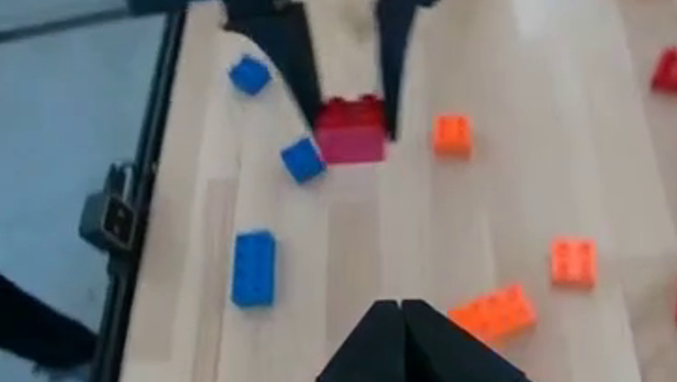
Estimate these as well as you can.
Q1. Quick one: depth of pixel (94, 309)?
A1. 1.56 metres

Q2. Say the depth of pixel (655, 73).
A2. 0.53 metres

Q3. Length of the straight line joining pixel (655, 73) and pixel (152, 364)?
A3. 0.51 metres

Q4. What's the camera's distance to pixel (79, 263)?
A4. 1.66 metres

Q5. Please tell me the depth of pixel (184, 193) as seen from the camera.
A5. 0.62 metres

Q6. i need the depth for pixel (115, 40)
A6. 2.12 metres

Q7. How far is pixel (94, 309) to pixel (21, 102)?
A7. 0.93 metres

